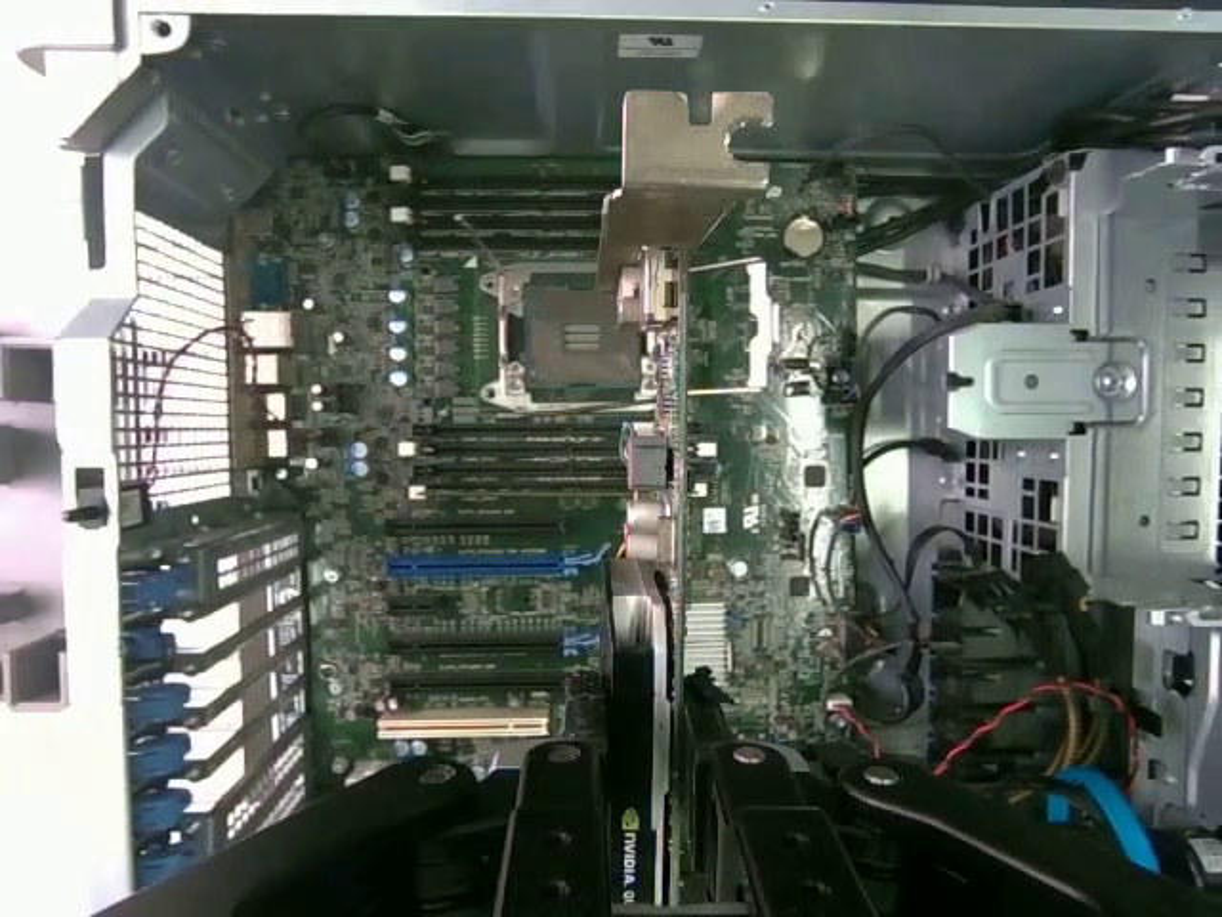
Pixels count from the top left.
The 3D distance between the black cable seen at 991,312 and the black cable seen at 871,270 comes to 81 mm.
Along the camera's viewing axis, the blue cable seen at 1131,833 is 245 mm out.
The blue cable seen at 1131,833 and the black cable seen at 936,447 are 207 mm apart.
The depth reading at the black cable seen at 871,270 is 395 mm.
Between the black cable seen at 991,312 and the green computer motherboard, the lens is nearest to the black cable.
